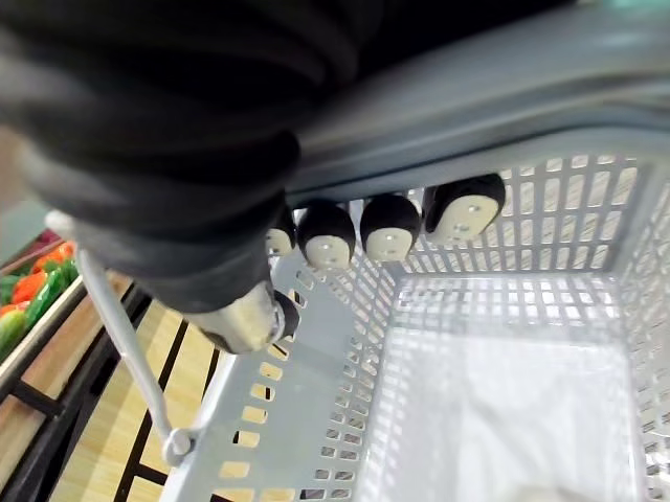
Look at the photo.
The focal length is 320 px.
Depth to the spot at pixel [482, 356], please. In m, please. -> ~0.311 metres
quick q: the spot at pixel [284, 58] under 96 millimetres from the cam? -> Yes
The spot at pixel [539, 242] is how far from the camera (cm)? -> ~27.4 centimetres
